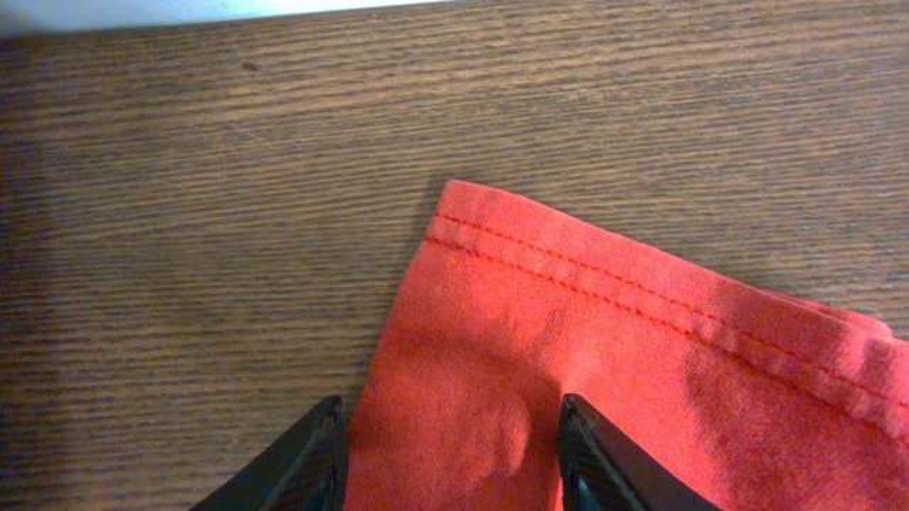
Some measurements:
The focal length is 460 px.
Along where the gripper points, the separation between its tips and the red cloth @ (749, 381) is 0.5 cm.
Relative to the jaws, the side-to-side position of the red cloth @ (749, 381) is 6.3 cm right.
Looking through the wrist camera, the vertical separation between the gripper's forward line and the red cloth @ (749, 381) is 0.6 cm up.
